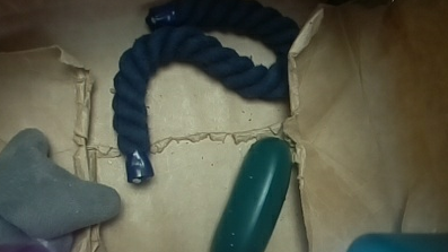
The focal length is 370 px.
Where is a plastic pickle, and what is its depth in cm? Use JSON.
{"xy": [252, 208], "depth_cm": 17.5}
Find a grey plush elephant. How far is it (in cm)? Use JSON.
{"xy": [38, 189], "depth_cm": 15.0}
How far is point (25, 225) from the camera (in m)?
0.146
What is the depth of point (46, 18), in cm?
19.2
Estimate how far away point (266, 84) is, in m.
0.192
